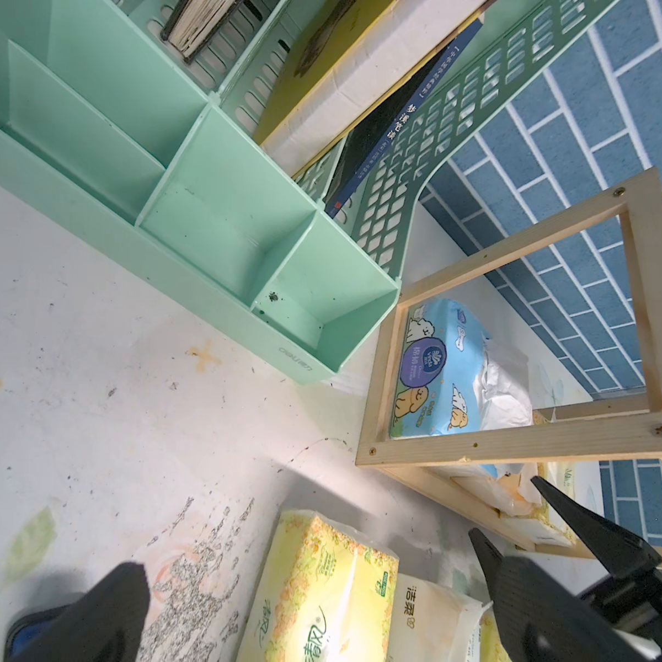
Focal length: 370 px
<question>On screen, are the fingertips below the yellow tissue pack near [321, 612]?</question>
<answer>No.</answer>
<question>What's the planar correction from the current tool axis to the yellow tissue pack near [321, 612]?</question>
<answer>Left by 1 millimeter / down by 152 millimeters.</answer>
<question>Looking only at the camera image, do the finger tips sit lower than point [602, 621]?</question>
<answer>No.</answer>
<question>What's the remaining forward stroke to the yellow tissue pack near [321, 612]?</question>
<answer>Approximately 77 millimeters.</answer>
